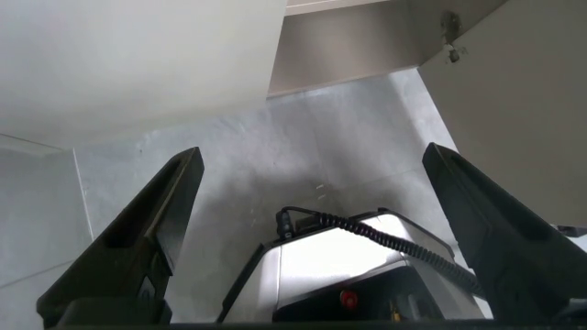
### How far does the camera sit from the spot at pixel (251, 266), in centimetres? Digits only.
49.6

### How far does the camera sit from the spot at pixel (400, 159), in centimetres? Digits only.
80.8

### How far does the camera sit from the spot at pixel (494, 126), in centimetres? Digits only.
59.6

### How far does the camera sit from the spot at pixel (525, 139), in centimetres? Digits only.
54.8

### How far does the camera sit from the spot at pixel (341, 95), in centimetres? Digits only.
80.5

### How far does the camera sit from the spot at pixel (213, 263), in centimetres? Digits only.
69.5

